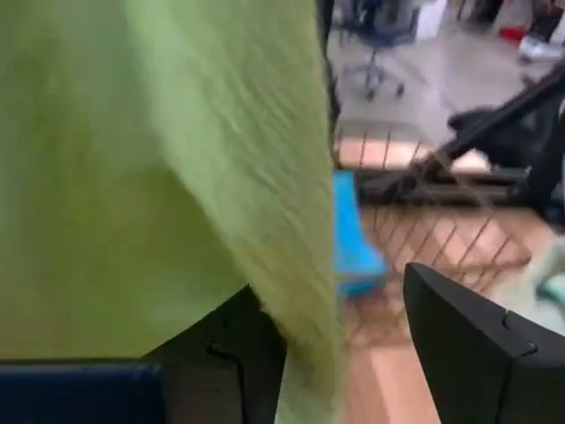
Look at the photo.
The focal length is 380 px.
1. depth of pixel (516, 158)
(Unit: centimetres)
The camera sees pixel (516, 158) at a depth of 49.9 cm.
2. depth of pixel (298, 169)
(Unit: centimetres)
In camera coordinates, pixel (298, 169) has a depth of 8.0 cm.
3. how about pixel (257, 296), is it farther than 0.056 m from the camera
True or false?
True.
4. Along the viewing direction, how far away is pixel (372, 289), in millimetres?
Measured from the camera, pixel (372, 289) is 344 mm away.
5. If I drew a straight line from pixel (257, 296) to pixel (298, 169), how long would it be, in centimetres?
As the crow flies, pixel (257, 296) to pixel (298, 169) is 2.8 cm.
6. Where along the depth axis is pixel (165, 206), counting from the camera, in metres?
Looking through the camera, pixel (165, 206) is about 0.111 m away.
